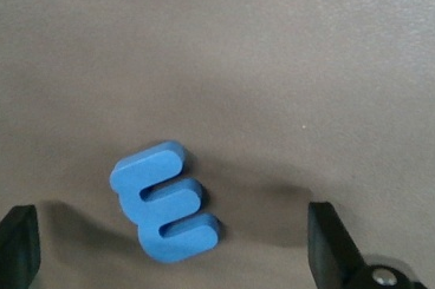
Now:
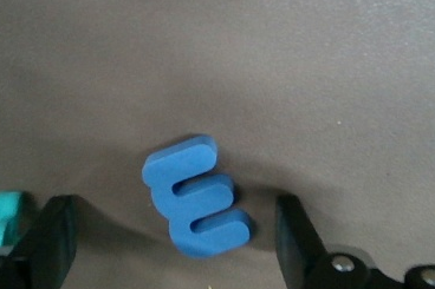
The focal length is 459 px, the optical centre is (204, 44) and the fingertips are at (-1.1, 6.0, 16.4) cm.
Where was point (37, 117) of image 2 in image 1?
[8, 125]
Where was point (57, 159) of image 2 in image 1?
[29, 166]
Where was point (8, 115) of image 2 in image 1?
out of view
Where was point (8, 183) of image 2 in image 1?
out of view
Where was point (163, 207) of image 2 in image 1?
[131, 213]
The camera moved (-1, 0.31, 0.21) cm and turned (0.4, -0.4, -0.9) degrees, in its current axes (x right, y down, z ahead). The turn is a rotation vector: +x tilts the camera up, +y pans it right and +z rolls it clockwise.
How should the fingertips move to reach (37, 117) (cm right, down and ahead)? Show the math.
In image 1: (8, 125)
Lens distortion: small
Corrected for the turn = (8, 125) rotated by (-0.4, 0.4, 0.9) degrees = (10, 125)
Shift in x = 10 - 37 = -27 px
Pixels from centre = 10 - 204 = -194 px
Depth = (focal length · move right - pixels from centre · move ahead) / shift = (459 · (-1) - (-194) · 0.21) / (-27) = (-459 - (-40.74)) / (-27) = -418.26 / (-27) = 15.5 cm
Right of the camera = (x - centre x) · depth / focal length = (37 - 204) · 15.5 / 459 = -5.6 cm
Down from the camera = (y - centre y) · depth / focal length = (117 - 44) · 15.5 / 459 = 2.5 cm
Offset = (right, down, depth) - fingertips = (-5.6, 2.5, 15.5) - (-1.1, 6.0, 16.4) = (-4.5, -3.5, -0.9) cm
Would the fingertips close on that exact spot? no
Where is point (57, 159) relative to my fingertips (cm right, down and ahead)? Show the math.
In image 1: (29, 166)
Lens distortion: small
Corrected for the turn = (29, 166) rotated by (-0.4, 0.4, 0.9) degrees = (30, 166)
Shift in x = 30 - 57 = -27 px
Pixels from centre = 30 - 204 = -174 px
Depth = (focal length · move right - pixels from centre · move ahead) / shift = (459 · (-1) - (-174) · 0.21) / (-27) = (-459 - (-36.54)) / (-27) = -422.46 / (-27) = 15.6 cm
Right of the camera = (x - centre x) · depth / focal length = (57 - 204) · 15.6 / 459 = -5.0 cm
Down from the camera = (y - centre y) · depth / focal length = (159 - 44) · 15.6 / 459 = 3.9 cm
Offset = (right, down, depth) - fingertips = (-5.0, 3.9, 15.6) - (-1.1, 6.0, 16.4) = (-3.9, -2.1, -0.8) cm
Would the fingertips close on that exact spot? no
